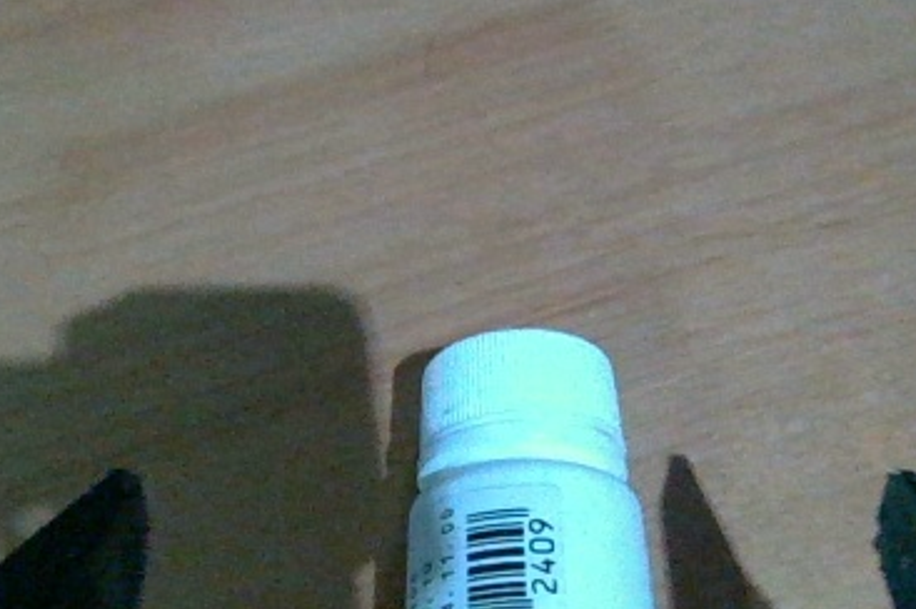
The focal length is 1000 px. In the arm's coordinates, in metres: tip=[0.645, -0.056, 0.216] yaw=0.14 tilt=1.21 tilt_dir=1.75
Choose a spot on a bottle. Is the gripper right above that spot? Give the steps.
Bottle: at (530, 587)
Going straight down, the gripper lands at: (506, 569)
Error right in the image ~ 0.002 m
Error up in the image ~ -0.001 m
Image right, in the arm's axes = (cos(yaw), sin(yaw)) = (cos(0.14), sin(0.14)) = (0.990, 0.140)
Image up, in the arm's axes = (-sin(yaw), cos(yaw)) = (-0.140, 0.990)
Move = error right * image right + error up * image up = 0.002 * (0.990, 0.140) + (-0.001) * (-0.140, 0.990) = (0.002, -0.001) m
New position = tip + move = (0.645, -0.056) + (0.002, -0.001) = (0.647, -0.057) m
Length of the move = sqrt(0.002**2 + (-0.001)**2) = 0.002 m
Lined up (within 0.02 m)? 0.002 < 0.02, so yes
